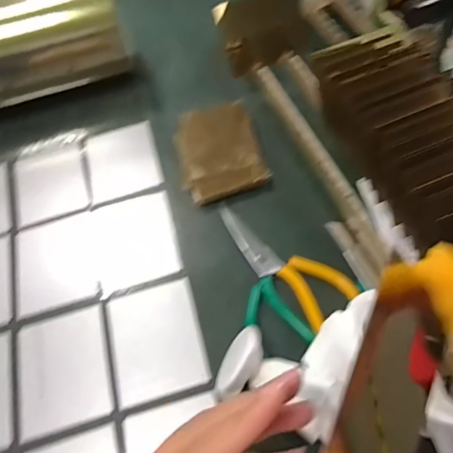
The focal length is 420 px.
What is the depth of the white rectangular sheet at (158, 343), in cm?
39.0
